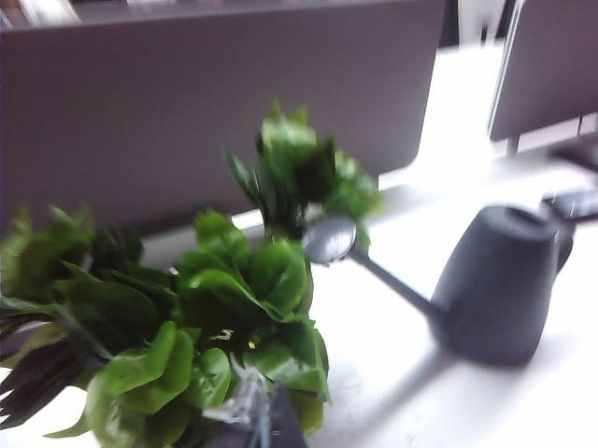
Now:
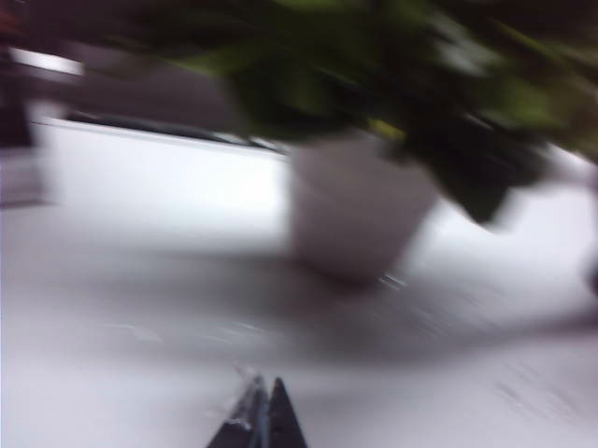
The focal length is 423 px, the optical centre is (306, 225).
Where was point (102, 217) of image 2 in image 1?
out of view
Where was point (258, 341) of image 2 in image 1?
out of view
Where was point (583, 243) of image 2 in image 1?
[428, 286]
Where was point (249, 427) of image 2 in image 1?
on the gripper
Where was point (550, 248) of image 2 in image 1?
[402, 307]
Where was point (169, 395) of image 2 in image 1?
out of view
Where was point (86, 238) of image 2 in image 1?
out of view
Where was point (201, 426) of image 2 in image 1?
out of view
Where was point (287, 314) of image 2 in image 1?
out of view
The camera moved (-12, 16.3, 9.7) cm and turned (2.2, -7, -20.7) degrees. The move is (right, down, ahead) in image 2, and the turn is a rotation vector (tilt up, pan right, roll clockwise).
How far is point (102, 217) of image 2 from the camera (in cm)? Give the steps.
Same point in image 1: out of view, so can't triangulate
Depth ≈ 34.9 cm
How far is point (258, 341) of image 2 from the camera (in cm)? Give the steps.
Same point in image 1: out of view, so can't triangulate
Depth ≈ 27.9 cm
